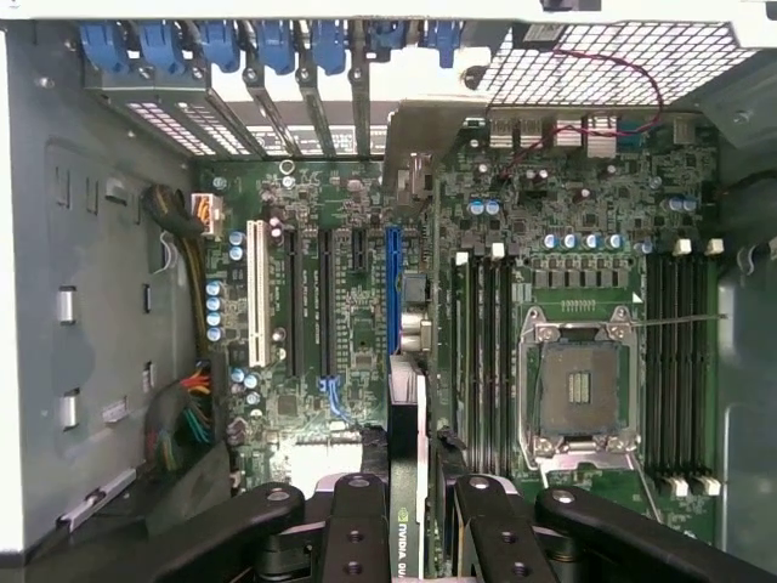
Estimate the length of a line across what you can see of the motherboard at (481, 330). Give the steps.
Actual size: about 31.4 cm
Edge pixels: (209, 330), (714, 330)
Size in the image = 714 - 209 = 505 px
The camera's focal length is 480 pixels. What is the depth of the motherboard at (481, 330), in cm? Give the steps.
Depth = focal length * actual size / size in the image = 480 * 31.4 / 505 = 29.8 cm
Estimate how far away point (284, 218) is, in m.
0.291
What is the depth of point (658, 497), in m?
0.302
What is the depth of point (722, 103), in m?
0.236
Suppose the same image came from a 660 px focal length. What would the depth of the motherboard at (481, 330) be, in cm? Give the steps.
Depth = focal length * actual size / size in the image = 660 * 31.4 / 505 = 41.0 cm
